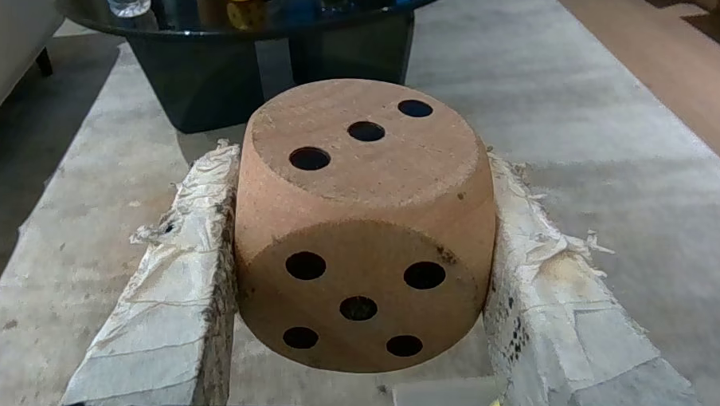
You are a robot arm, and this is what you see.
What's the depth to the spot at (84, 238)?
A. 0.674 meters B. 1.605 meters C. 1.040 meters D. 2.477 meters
C.
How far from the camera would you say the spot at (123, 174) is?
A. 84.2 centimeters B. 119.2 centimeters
B.
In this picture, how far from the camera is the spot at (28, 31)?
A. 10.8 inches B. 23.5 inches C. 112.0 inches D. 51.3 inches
D.
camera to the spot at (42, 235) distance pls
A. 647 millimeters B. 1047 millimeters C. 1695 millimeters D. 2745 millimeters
B.
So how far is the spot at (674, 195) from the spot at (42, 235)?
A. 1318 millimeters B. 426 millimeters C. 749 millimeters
A.
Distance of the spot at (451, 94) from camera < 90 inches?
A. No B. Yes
B.
